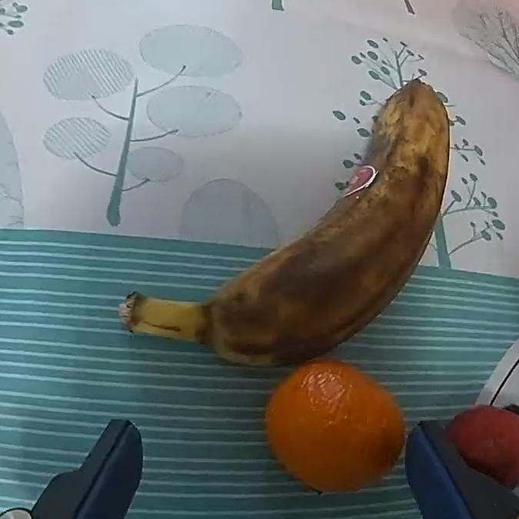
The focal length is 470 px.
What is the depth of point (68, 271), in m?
0.146
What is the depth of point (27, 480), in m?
0.126
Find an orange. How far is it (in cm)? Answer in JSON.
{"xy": [334, 425], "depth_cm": 11.9}
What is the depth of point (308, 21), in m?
0.205
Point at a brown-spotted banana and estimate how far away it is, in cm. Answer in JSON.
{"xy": [333, 264], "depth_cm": 13.4}
